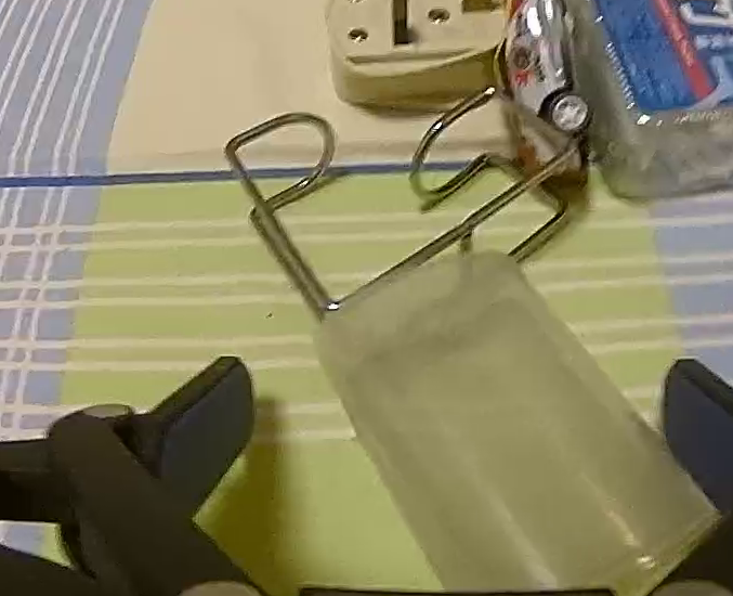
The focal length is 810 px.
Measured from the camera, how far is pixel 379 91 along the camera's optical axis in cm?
21.2

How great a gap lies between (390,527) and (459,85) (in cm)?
11.7

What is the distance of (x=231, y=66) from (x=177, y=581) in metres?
0.190

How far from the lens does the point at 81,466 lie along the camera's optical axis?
90mm

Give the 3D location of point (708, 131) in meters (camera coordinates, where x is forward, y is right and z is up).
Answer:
(0.181, 0.083, 0.039)

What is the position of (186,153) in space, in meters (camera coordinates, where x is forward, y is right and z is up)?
(0.217, -0.050, 0.039)

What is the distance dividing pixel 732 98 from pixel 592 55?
0.038 metres

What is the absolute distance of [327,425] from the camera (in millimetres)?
176

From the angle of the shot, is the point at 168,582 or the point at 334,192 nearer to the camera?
the point at 168,582

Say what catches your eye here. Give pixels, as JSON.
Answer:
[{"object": "clear cup", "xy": [511, 442]}]

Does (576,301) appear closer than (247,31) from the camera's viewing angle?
Yes

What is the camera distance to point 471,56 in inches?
7.98

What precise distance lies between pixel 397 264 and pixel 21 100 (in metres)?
0.132

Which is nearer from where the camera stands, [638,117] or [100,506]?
[100,506]

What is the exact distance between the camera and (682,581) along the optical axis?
0.065 m

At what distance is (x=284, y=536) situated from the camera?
16.4cm

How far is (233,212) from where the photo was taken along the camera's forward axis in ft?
0.679

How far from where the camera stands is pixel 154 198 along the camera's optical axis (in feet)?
0.690
